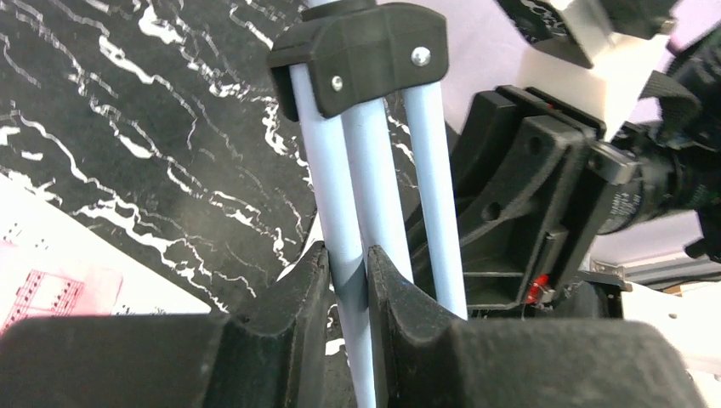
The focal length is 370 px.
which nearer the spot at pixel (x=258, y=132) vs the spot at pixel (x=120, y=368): the spot at pixel (x=120, y=368)
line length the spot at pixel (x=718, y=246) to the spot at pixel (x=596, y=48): 15cm
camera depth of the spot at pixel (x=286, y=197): 36cm
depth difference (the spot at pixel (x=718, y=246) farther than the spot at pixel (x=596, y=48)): 6cm
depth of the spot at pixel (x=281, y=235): 34cm
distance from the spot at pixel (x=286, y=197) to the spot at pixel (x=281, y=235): 4cm
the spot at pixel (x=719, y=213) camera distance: 20cm
